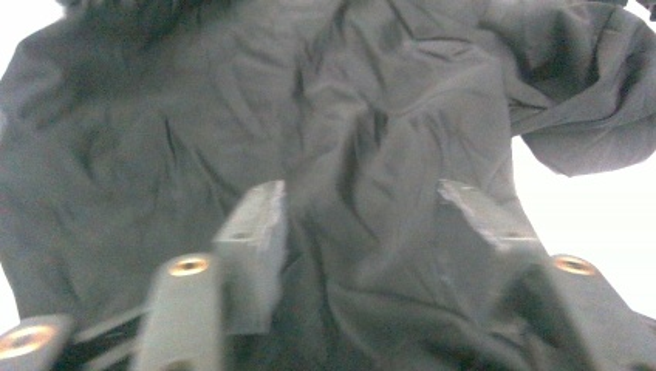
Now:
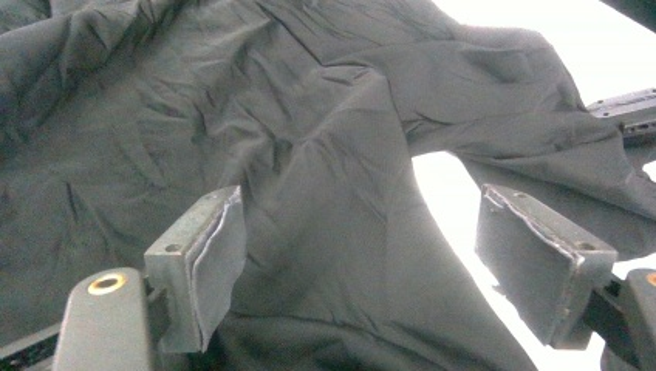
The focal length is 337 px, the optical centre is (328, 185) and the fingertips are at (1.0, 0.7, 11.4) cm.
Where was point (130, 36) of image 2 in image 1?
out of view
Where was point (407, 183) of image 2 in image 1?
[505, 172]
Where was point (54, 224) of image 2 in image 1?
[154, 160]
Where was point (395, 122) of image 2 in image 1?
[504, 108]
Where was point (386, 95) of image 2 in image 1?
[495, 77]
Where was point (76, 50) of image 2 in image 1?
out of view
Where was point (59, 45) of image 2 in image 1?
out of view
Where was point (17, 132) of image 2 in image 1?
[122, 55]
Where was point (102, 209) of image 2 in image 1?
[202, 152]
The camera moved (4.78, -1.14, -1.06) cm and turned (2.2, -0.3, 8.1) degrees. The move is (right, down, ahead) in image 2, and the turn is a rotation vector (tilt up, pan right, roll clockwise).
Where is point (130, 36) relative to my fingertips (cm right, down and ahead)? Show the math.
In image 1: out of view, so can't triangulate
Estimated depth: about 18.1 cm
Right of the camera = (x - centre x) * depth / focal length = (130 - 328) * 18.1 / 337 = -10.6 cm
Down from the camera = (y - centre y) * depth / focal length = (36 - 185) * 18.1 / 337 = -8.0 cm
From the fingertips = (right, down, depth) - fingertips = (-10.6, -8.0, 18.1) - (1.0, 0.7, 11.4) = (-11.6, -8.7, 6.7) cm
Is that point where the fingertips would close? no
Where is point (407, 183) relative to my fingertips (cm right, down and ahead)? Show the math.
In image 1: (505, 172)
Lens distortion: small
With the camera's turn undone = (505, 172) rotated by (-2.2, 0.3, -8.1) degrees = (504, 160)
Disparity in x = 504 - 407 = 97 px
Pixels from centre = 504 - 328 = 176 px
Depth = (focal length * move right - pixels from centre * move ahead) / disparity = (337 * 4.78 - 176 * (-1.06)) / 97 = (1610.86 - (-186.56)) / 97 = 1797.42 / 97 = 18.5 cm
Right of the camera = (x - centre x) * depth / focal length = (407 - 328) * 18.5 / 337 = 4.3 cm
Down from the camera = (y - centre y) * depth / focal length = (183 - 185) * 18.5 / 337 = -0.1 cm
From the fingertips = (right, down, depth) - fingertips = (4.3, -0.1, 18.5) - (1.0, 0.7, 11.4) = (3.3, -0.8, 7.1) cm
Is that point where the fingertips would close? no
